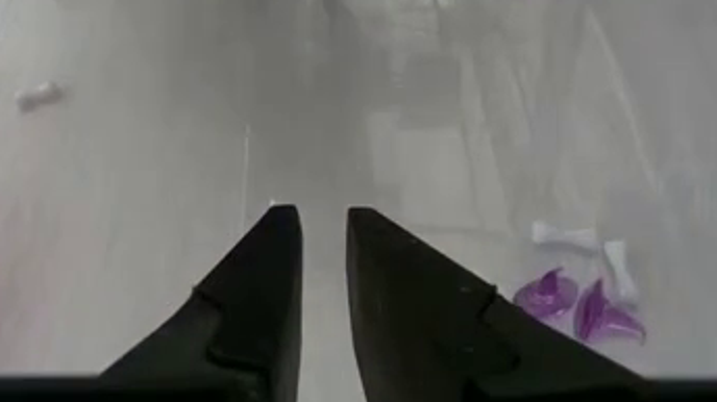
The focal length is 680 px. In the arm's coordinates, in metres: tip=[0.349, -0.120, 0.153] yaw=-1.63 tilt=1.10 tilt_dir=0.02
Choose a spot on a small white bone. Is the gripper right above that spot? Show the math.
Small white bone: at (615, 248)
Spot straight below the gripper: below the image
Error right in the image ≈ 0.102 m
Error up in the image ≈ 0.077 m
Image right, in the arm's axes = (cos(yaw), sin(yaw)) = (cos(-1.63), sin(-1.63)) = (-0.059, -0.998)
Image up, in the arm's axes = (-sin(yaw), cos(yaw)) = (0.998, -0.059)
Move = error right × image right + error up × image up = 0.102 × (-0.059, -0.998) + 0.077 × (0.998, -0.059) = (0.071, -0.106) m
Target = tip + move = (0.349, -0.120) + (0.071, -0.106) = (0.420, -0.226) m
Length of the move = √(0.071² + (-0.106)²) = 0.128 m
Lined up (within 0.02 m)? 0.128 ≥ 0.02, so no
